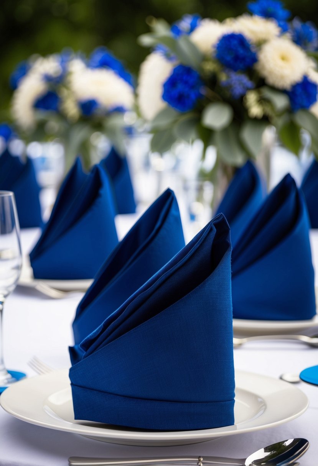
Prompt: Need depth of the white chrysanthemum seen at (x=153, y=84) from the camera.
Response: 167.9 cm.

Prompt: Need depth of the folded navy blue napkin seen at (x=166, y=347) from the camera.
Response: 91.1 cm.

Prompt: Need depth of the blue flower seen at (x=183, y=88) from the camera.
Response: 155.2 cm.

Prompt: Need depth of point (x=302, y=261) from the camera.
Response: 116.2 cm.

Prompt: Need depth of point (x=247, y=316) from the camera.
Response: 116.1 cm.

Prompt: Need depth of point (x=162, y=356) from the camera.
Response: 91.2 cm.

